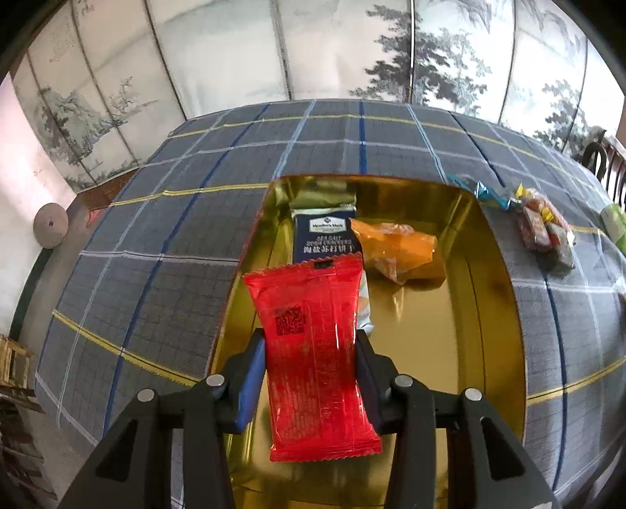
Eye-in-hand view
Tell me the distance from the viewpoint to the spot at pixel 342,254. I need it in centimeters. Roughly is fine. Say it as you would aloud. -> Eighteen centimetres
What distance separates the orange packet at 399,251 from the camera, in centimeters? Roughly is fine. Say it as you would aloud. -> Fifteen centimetres
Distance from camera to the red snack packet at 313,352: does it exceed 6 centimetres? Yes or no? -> Yes
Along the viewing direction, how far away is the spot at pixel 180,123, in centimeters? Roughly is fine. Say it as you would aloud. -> Eighty-eight centimetres
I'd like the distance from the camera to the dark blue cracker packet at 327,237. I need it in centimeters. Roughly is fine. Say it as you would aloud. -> Nineteen centimetres
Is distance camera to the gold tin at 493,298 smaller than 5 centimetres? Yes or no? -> No
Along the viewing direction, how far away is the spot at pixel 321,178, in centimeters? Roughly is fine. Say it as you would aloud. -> Nineteen centimetres
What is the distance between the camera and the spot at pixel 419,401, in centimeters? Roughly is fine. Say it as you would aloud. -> Six centimetres
